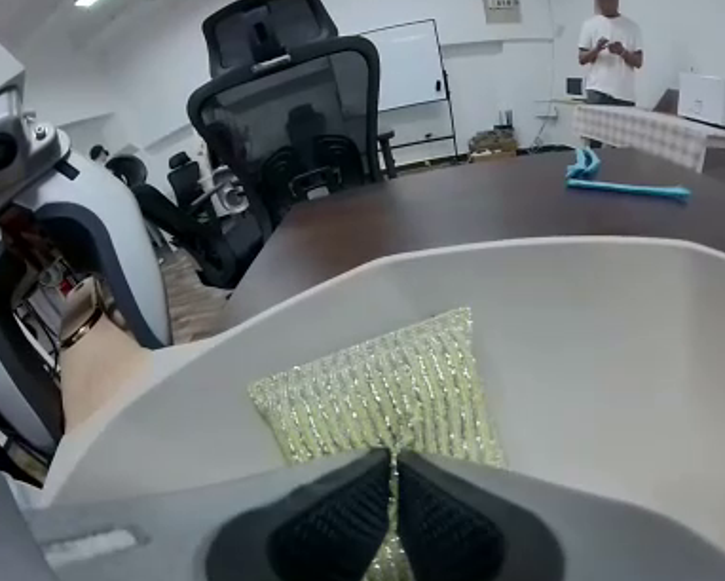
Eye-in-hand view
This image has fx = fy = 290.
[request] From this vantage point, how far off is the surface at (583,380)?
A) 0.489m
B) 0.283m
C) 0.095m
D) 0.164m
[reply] C
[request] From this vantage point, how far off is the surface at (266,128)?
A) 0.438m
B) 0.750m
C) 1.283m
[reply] B
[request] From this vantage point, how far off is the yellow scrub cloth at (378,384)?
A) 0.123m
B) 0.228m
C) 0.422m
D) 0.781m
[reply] A
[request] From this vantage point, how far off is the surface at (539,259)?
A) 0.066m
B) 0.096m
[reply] B
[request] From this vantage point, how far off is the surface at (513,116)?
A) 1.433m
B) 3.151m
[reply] B
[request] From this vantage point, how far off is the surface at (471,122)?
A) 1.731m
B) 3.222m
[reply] B
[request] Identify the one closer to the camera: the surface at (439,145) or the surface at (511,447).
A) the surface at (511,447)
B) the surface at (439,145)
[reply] A
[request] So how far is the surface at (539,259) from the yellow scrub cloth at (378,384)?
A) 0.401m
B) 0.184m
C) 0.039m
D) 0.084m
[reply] D
